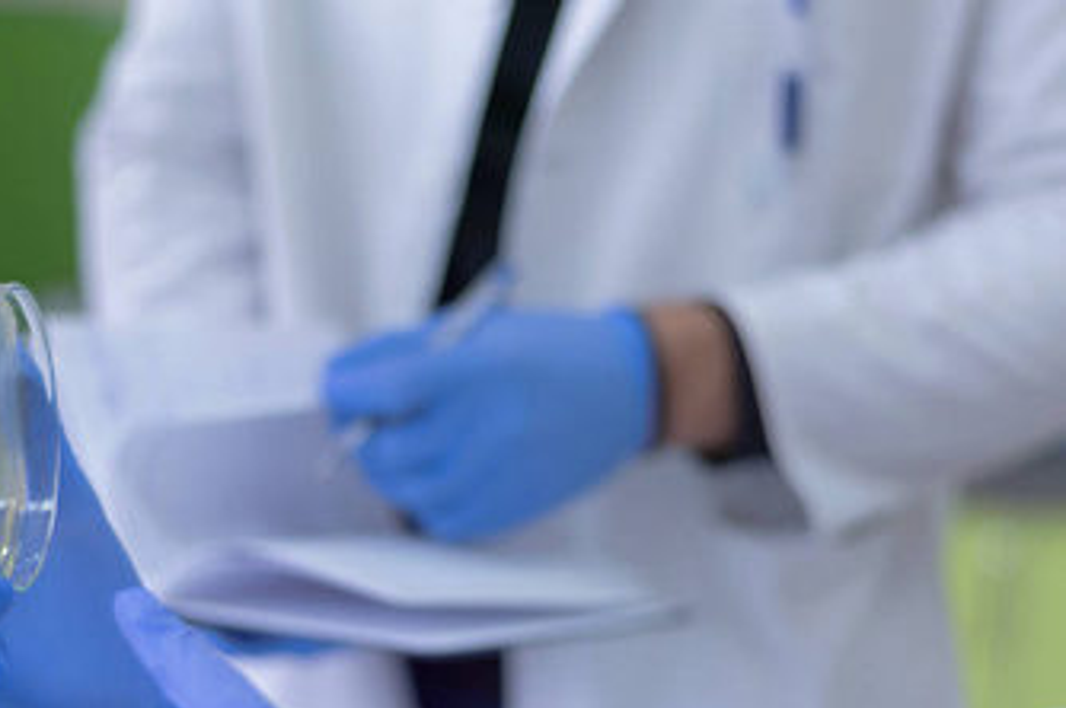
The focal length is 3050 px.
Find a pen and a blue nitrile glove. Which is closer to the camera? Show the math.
Pen: pixel (438, 339), depth ≈ 132.3 cm
Blue nitrile glove: pixel (1, 626), depth ≈ 95.8 cm
Depths: 95.8 < 132.3
Closer to the camera: blue nitrile glove
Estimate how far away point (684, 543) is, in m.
1.425
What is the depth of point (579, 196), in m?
1.409
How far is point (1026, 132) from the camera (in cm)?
133.2
